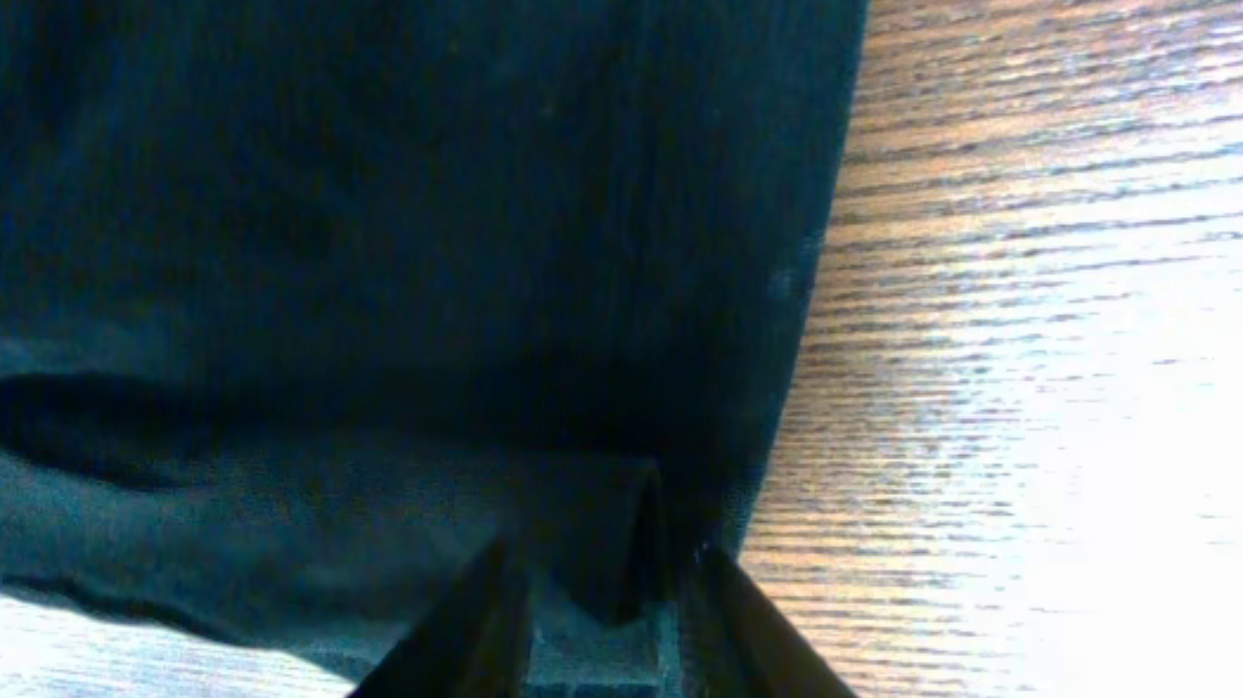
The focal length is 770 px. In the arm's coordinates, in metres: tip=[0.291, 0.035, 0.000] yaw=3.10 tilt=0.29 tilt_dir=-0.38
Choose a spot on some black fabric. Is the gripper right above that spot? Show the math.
Black fabric: at (342, 188)
Going straight down, the gripper lands at: (616, 549)
Offset right in the image ≈ -0.037 m
Offset up in the image ≈ 0.046 m
Image right, in the arm's axes = (cos(yaw), sin(yaw)) = (cos(3.10), sin(3.10)) = (-0.999, 0.042)
Image up, in the arm's axes = (-sin(yaw), cos(yaw)) = (-0.042, -0.999)
Move = offset right × image right + offset up × image up = -0.037 × (-0.999, 0.042) + 0.046 × (-0.042, -0.999) = (0.035, -0.048) m
New position = tip + move = (0.291, 0.035) + (0.035, -0.048) = (0.326, -0.013) m
Length of the move = √(0.035² + (-0.048)²) = 0.059 m
Lined up (within 0.02 m)? 0.059 ≥ 0.02, so no
